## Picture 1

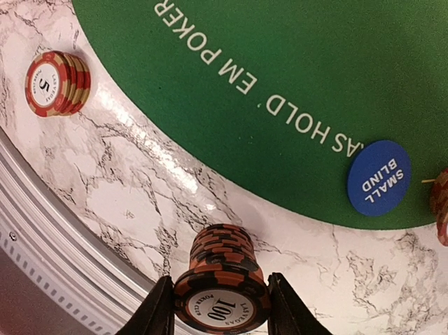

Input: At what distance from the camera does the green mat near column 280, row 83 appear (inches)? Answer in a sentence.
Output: Judging by eye, the green mat near column 280, row 83 is 4.6 inches from the camera.
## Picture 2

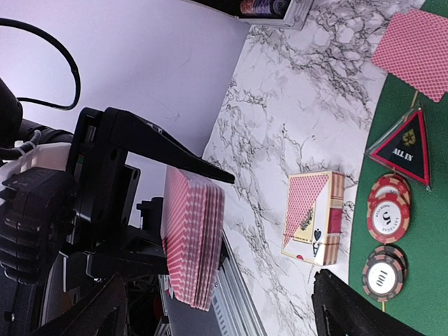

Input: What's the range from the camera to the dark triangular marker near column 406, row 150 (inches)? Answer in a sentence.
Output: In camera coordinates, the dark triangular marker near column 406, row 150 has a depth of 5.9 inches.
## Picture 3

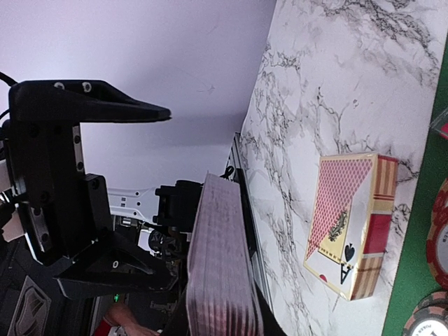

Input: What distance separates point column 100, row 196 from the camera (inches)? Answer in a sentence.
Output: Point column 100, row 196 appears at a camera distance of 6.5 inches.
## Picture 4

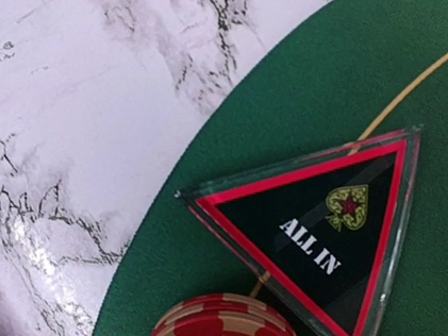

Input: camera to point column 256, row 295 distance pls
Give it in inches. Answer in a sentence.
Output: Along the camera's viewing axis, point column 256, row 295 is 3.7 inches out.
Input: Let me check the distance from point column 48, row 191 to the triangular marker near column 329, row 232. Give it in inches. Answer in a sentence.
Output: Measured in 3D, the distance from point column 48, row 191 to the triangular marker near column 329, row 232 is 3.2 inches.
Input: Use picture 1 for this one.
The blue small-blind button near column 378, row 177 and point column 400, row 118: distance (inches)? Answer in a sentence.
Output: The real-world distance between the blue small-blind button near column 378, row 177 and point column 400, row 118 is approximately 1.5 inches.
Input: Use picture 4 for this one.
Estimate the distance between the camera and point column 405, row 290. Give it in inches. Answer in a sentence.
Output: The estimated depth of point column 405, row 290 from the camera is 3.7 inches.
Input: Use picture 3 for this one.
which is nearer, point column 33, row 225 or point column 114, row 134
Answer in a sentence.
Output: Of point column 114, row 134 and point column 33, row 225, the one nearer the lens is point column 33, row 225.
